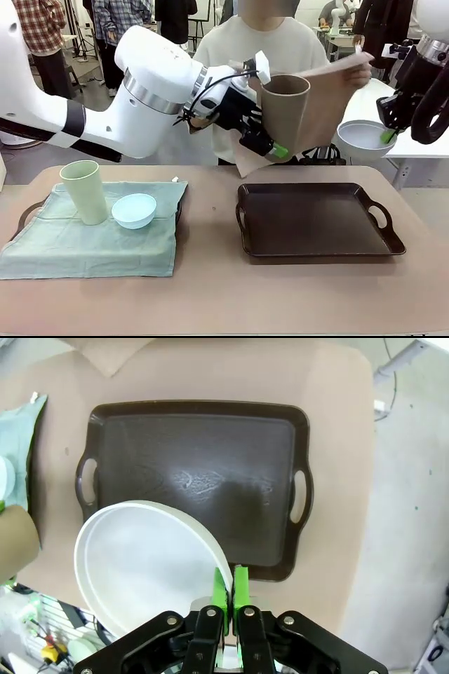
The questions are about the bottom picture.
<question>The dark tray at x=197, y=436 is how far from the camera in inches? Return JSON.</question>
<answer>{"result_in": 16.7}</answer>
<question>Tell me the distance from the camera to the surface at x=293, y=398. I need it in inches. Return JSON.</question>
<answer>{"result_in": 15.0}</answer>
<question>ok so the surface at x=91, y=453 and the surface at x=347, y=394, which one is further away from the camera in this shot
Return JSON.</question>
<answer>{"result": "surface at x=91, y=453"}</answer>
<question>Who's farther from the camera here, the white bowl at x=148, y=563 or the surface at x=387, y=497? Return JSON.</question>
<answer>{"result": "surface at x=387, y=497"}</answer>
<question>Looking at this photo, is the surface at x=325, y=461 farther from the camera than the surface at x=98, y=659? Return JSON.</question>
<answer>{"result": true}</answer>
<question>The surface at x=120, y=424 — depth in inches? Return JSON.</question>
<answer>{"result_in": 17.7}</answer>
<question>Between the dark tray at x=197, y=436 and the surface at x=98, y=659, how far is it in inches? Return JSON.</question>
<answer>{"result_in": 15.6}</answer>
